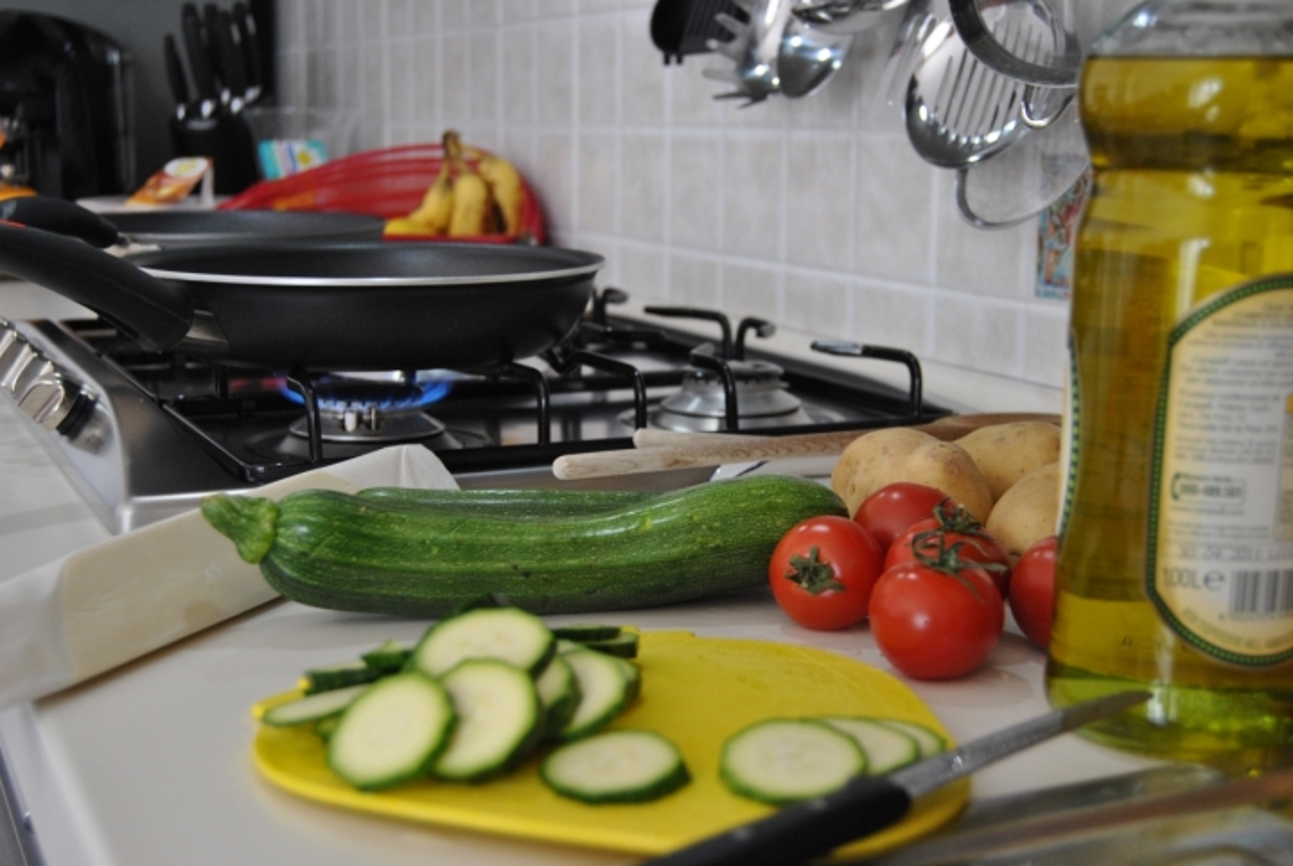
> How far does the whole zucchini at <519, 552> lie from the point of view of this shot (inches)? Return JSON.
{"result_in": 30.4}
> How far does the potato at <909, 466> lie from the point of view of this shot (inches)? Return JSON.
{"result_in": 33.2}
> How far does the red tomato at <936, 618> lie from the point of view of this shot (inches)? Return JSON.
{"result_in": 28.3}
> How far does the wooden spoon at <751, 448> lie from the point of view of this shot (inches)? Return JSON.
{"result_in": 35.3}
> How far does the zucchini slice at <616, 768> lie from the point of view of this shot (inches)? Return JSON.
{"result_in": 25.1}
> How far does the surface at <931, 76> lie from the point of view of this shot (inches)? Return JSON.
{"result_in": 44.8}
